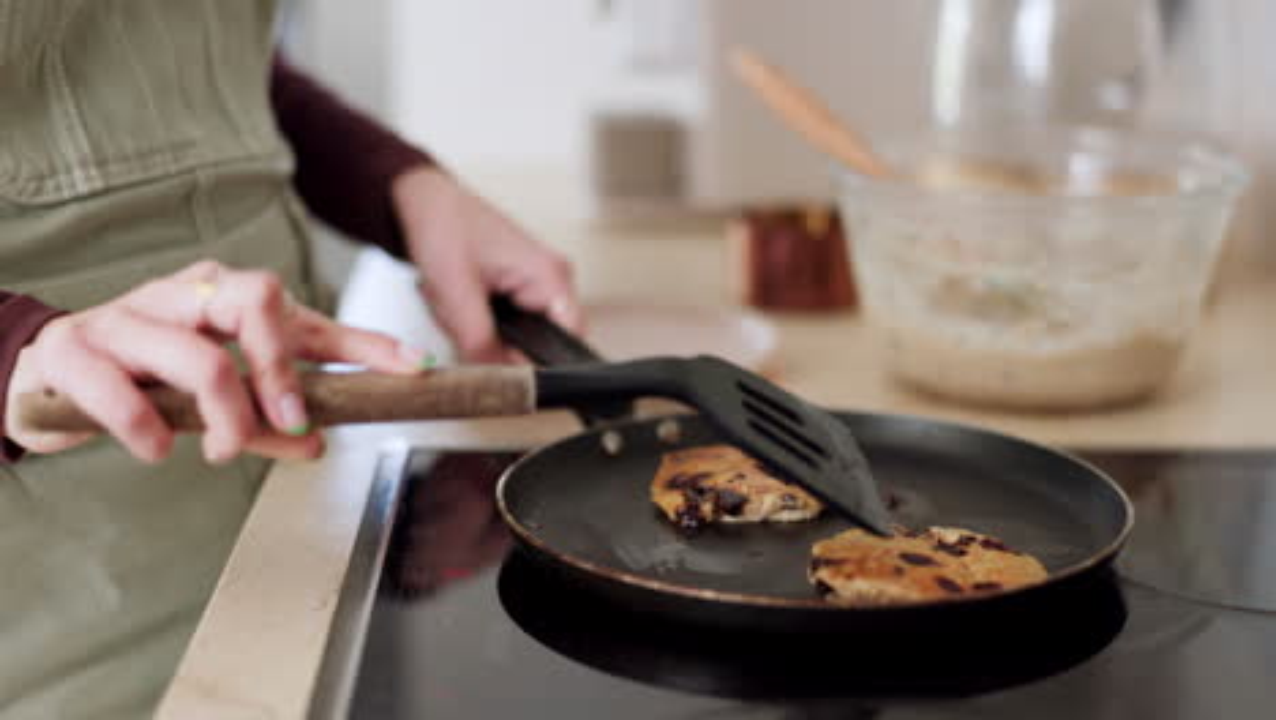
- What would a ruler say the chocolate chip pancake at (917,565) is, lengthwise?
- roughly 9.0 centimeters
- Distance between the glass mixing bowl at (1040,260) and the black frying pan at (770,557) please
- roughly 30.7 centimeters
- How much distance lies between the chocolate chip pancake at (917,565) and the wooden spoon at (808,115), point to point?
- roughly 44.7 centimeters
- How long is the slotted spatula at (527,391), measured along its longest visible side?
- roughly 33.3 centimeters
